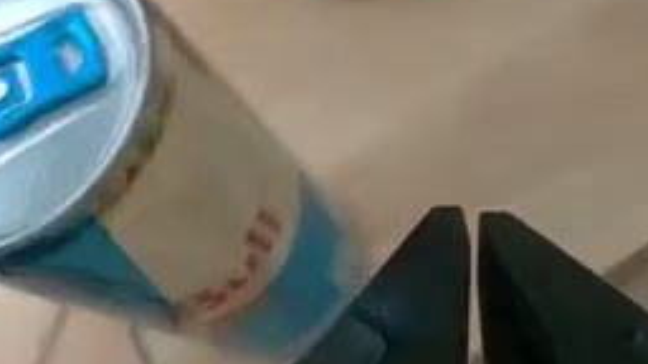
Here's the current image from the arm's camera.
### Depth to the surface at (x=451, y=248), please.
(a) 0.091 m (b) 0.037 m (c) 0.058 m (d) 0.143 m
(a) 0.091 m

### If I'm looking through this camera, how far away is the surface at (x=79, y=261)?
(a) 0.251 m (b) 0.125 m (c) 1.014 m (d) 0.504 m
(b) 0.125 m

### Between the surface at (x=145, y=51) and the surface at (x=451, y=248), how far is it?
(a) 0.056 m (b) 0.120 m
(a) 0.056 m

